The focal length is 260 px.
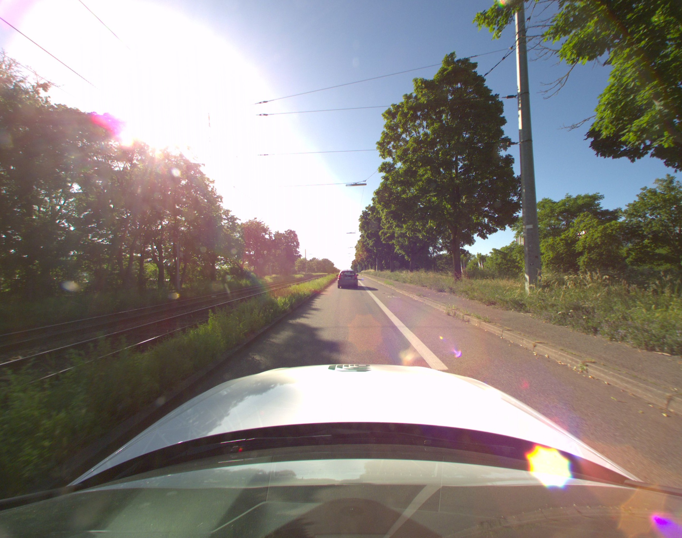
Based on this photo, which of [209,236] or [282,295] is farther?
[209,236]

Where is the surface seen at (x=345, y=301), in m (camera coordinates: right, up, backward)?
(0.01, -1.56, -11.65)

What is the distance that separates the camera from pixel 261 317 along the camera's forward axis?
6.81 metres

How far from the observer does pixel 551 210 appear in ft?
115

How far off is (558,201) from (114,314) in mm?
49790

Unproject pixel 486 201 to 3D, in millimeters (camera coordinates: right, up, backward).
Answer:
(6996, 3251, -12642)

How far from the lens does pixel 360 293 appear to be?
15818 millimetres

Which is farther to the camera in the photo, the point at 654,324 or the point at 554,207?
the point at 554,207

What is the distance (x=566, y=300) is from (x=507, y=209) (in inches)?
301

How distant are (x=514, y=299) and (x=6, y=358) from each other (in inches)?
491

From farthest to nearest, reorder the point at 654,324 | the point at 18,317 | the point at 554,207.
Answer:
the point at 554,207, the point at 18,317, the point at 654,324

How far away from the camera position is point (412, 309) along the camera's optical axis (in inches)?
375

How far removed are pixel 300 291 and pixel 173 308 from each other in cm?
533

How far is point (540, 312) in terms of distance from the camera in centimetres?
679

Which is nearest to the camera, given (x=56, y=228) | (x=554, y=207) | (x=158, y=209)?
(x=56, y=228)

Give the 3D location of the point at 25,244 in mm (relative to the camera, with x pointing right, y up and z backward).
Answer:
(-16431, 1177, -13088)

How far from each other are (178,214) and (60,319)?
15563mm

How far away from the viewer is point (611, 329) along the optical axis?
15.9ft

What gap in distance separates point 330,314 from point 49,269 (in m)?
18.3

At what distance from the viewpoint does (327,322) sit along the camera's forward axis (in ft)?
23.9

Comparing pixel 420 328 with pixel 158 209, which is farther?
pixel 158 209

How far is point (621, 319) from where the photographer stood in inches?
204

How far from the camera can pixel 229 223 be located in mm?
41421
